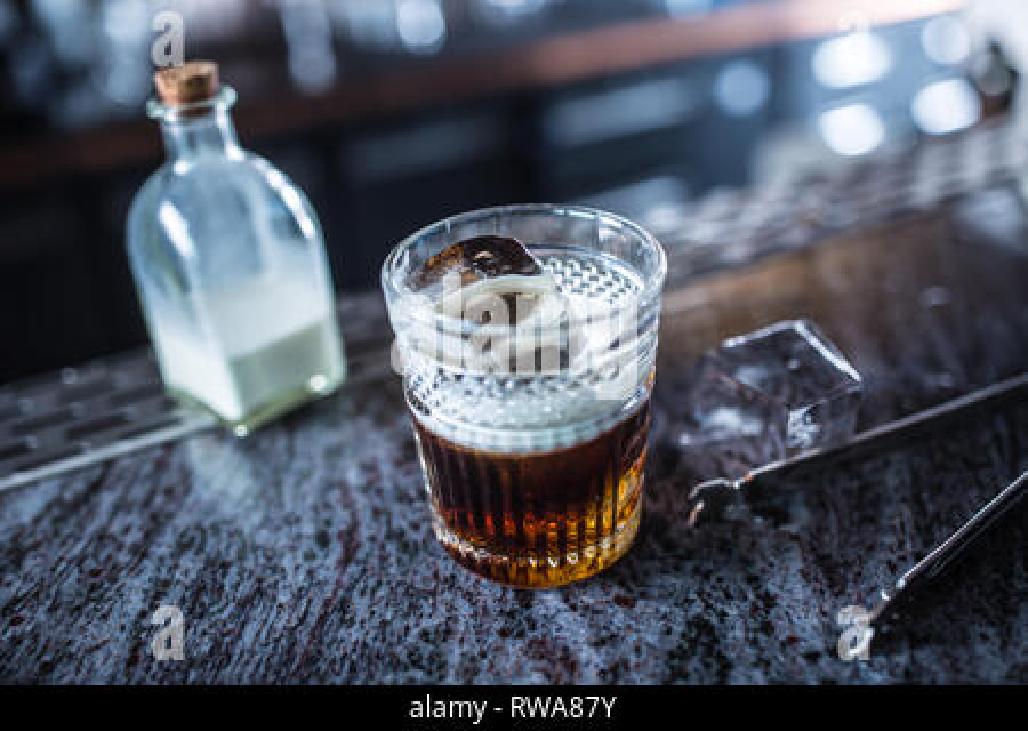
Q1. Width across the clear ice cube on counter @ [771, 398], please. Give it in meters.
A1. About 0.046m

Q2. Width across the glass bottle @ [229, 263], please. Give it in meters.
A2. About 0.071m

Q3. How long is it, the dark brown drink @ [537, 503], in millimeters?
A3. About 65mm

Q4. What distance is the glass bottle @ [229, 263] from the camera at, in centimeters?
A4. About 47.7cm

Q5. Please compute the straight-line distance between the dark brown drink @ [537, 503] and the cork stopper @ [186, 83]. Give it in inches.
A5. About 7.7in

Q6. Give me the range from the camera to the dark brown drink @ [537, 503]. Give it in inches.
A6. About 15.7in

